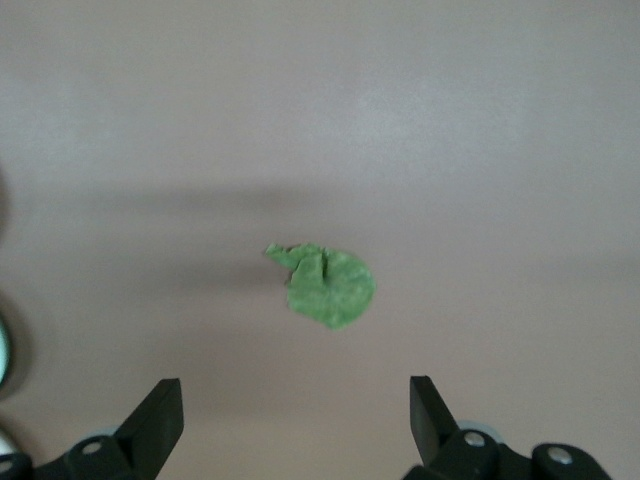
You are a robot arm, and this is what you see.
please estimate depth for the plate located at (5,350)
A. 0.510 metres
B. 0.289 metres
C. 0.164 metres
A
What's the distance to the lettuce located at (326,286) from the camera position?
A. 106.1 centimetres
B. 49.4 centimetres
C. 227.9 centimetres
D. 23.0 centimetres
B
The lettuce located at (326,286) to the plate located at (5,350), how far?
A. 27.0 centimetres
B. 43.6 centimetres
B
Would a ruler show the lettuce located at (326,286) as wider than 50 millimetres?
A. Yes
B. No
A
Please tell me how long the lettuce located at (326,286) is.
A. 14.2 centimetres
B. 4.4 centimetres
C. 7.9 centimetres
A
